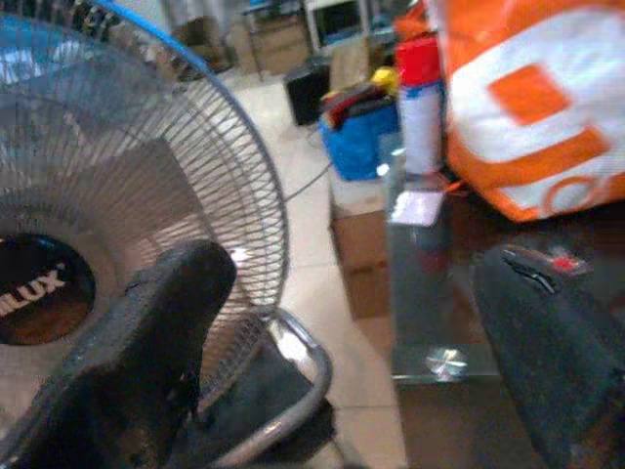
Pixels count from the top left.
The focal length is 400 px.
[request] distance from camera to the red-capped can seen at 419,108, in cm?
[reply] Approx. 52.1 cm
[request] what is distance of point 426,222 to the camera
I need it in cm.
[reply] Approx. 52.3 cm
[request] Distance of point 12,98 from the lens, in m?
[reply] Approx. 0.244 m
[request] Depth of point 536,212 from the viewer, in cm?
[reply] Approx. 42.2 cm
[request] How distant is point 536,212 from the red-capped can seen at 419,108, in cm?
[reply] Approx. 19.9 cm
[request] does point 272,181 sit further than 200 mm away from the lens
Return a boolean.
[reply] True
